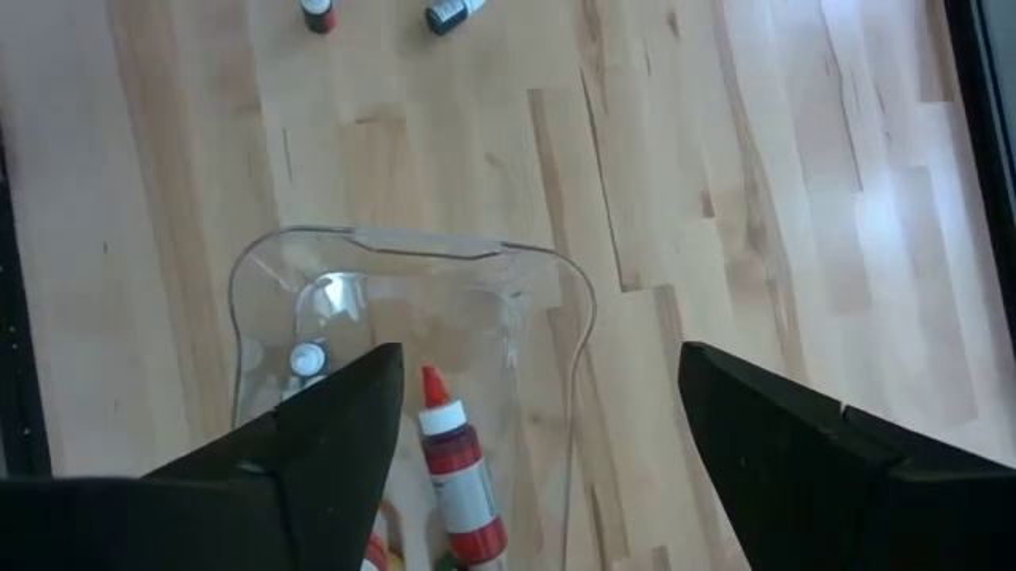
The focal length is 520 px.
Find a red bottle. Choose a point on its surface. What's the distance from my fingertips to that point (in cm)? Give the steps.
Where the fingertips would meet: pixel (555, 370), depth ≈ 10.9 cm
Red bottle: pixel (461, 478), depth ≈ 30.2 cm
Ahead = object depth - fingertip depth = 30.2 - 10.9 = 19.3 cm
Right of the fingertips ≈ -3.6 cm
Down from the fingertips ≈ 9.6 cm
Distance = √(ahead² + right² + down²) = √(19.3² + (-3.6)² + 9.6²) = 21.9 cm
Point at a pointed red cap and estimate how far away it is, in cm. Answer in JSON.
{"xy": [435, 394], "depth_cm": 31.4}
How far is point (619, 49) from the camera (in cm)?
38.5
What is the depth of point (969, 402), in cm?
43.6
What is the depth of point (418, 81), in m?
0.35
